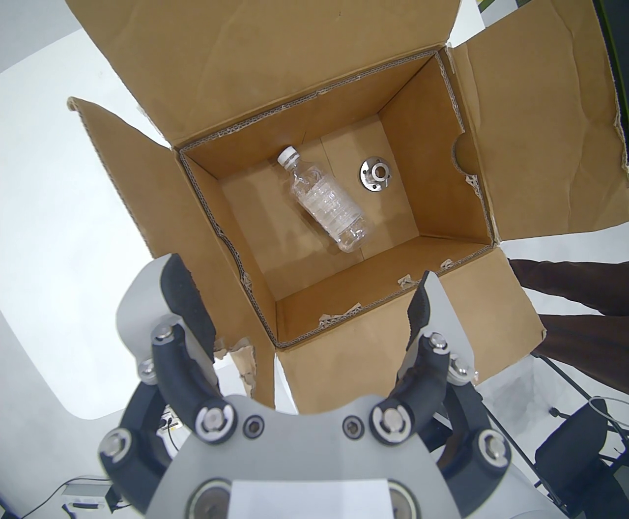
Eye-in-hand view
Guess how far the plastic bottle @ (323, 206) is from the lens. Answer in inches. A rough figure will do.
14 in.

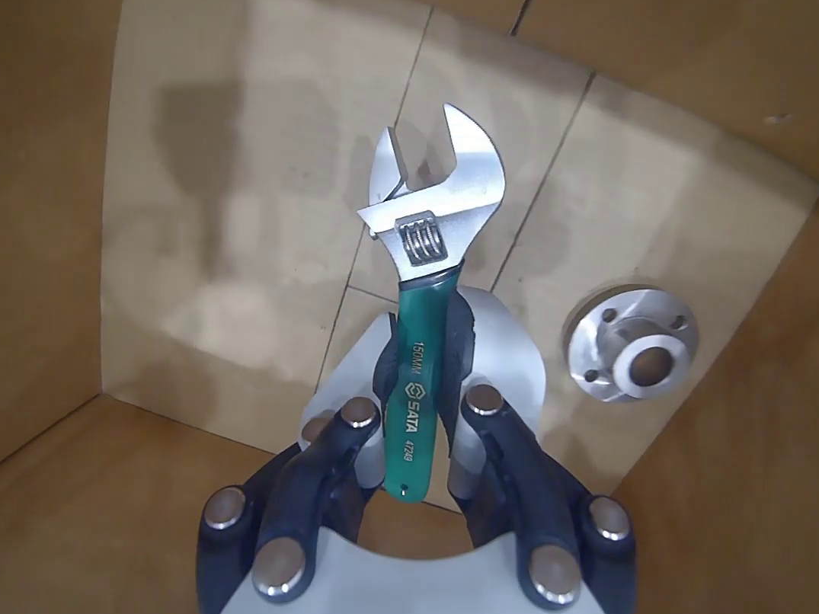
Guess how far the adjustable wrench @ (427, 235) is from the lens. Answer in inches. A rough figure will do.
4 in.

